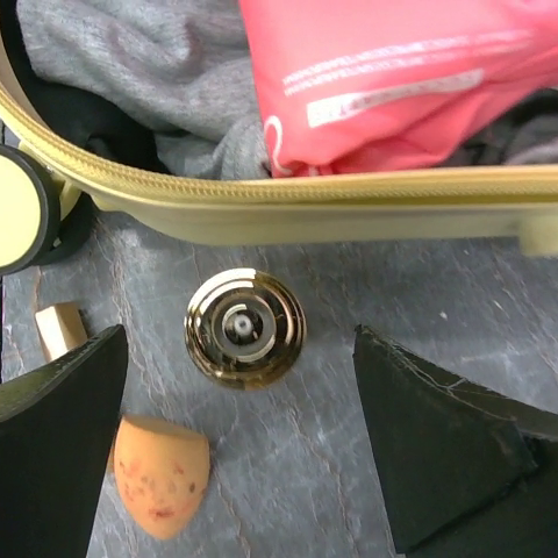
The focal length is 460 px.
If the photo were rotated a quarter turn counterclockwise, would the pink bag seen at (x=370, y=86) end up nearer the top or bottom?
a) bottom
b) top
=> b
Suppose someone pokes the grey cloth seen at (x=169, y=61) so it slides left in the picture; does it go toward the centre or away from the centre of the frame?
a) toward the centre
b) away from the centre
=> b
